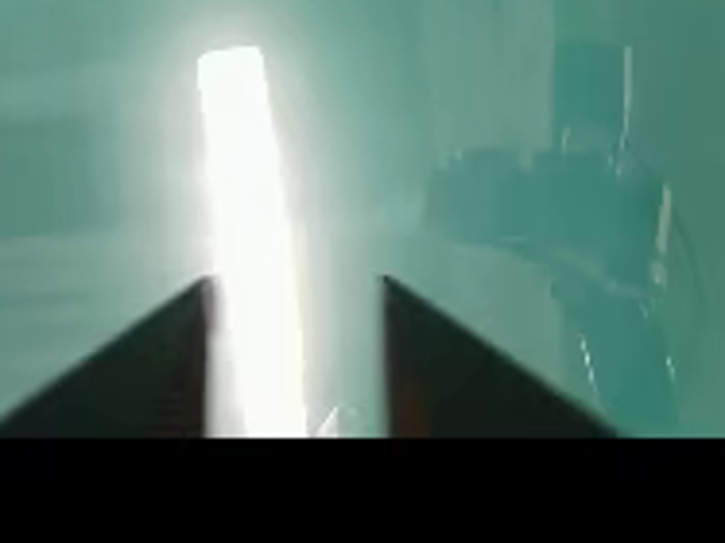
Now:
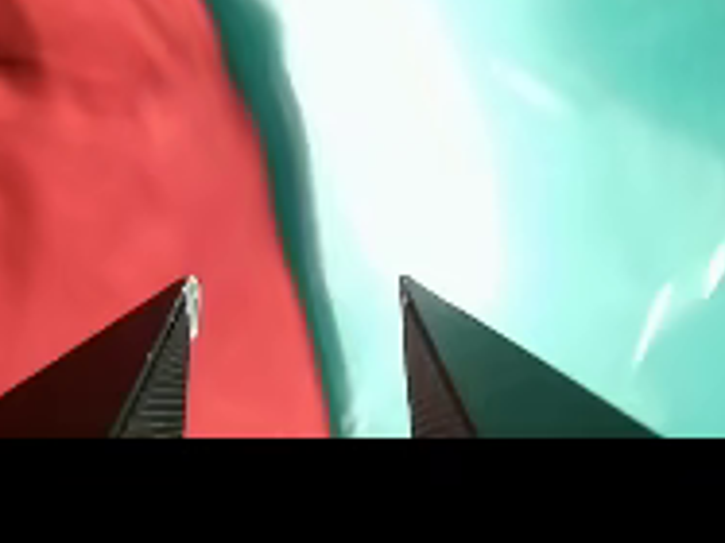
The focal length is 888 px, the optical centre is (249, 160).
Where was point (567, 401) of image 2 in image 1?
on the gripper
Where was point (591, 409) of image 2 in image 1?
on the gripper
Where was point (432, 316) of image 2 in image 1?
on the gripper
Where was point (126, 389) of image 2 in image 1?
on the gripper
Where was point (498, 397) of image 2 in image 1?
on the gripper
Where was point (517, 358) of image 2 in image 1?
on the gripper
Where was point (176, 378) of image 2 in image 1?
on the gripper
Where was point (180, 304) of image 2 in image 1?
on the gripper
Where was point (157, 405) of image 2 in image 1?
on the gripper
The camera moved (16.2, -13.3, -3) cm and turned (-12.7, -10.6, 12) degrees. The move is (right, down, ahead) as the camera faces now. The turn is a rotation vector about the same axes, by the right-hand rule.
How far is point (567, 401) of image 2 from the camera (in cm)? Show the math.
Same point in image 1: it moves with the camera, so can't triangulate
Depth ≈ 11.6 cm
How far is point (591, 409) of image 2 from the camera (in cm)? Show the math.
Same point in image 1: it moves with the camera, so can't triangulate
Depth ≈ 11.4 cm
